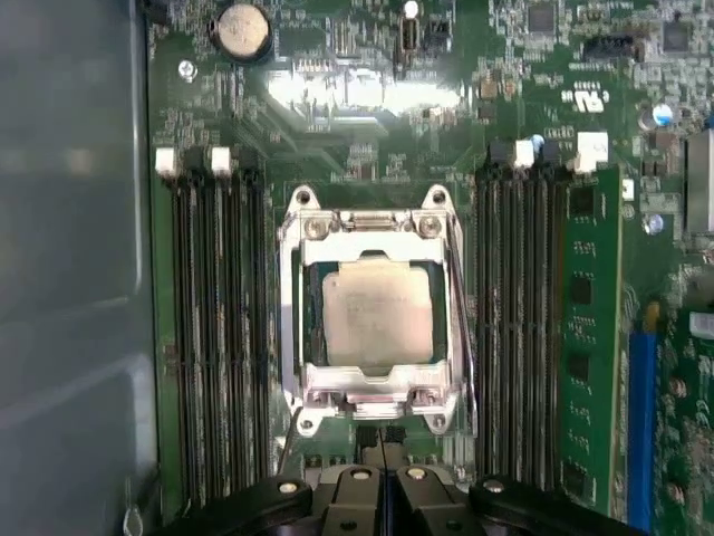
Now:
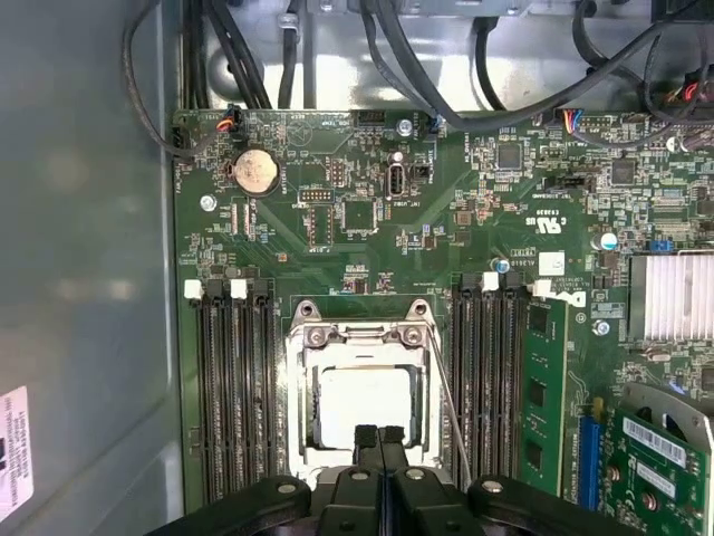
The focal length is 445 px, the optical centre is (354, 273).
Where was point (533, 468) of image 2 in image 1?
[579, 383]
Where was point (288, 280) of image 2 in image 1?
[281, 164]
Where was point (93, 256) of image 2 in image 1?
[23, 56]
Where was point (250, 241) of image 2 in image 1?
[237, 117]
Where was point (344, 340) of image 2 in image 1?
[348, 230]
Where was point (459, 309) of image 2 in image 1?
[484, 198]
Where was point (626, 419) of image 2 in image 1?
[694, 314]
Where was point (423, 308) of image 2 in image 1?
[442, 197]
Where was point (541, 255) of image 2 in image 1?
[580, 135]
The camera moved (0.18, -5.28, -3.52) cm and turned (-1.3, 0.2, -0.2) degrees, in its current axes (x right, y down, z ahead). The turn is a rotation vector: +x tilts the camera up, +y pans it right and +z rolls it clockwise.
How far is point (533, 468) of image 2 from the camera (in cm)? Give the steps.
In image 1: (579, 383)
Lens distortion: small
With the camera's turn undone = (579, 383) rotated by (1.3, -0.2, 0.2) degrees = (575, 373)
Parallax in y = 373 - 468 = -95 px
Pixels from centre = 373 - 273 = 100 px
Depth = (focal length × move down - pixels from centre × move ahead) / parallax = (445 × (-5.28) - 100 × (-3.52)) / (-95) = (-2349.6 - (-352)) / (-95) = -1997.6 / (-95) = 21.0 cm
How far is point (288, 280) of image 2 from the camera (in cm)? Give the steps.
In image 1: (281, 164)
Lens distortion: small
With the camera's turn undone = (281, 164) rotated by (1.3, -0.2, 0.2) degrees = (279, 153)
Parallax in y = 153 - 280 = -127 px
Pixels from centre = 153 - 273 = -120 px
Depth = (focal length × move down - pixels from centre × move ahead) / parallax = (445 × (-5.28) - (-120) × (-3.52)) / (-127) = (-2349.6 - 422.4) / (-127) = -2772 / (-127) = 21.8 cm
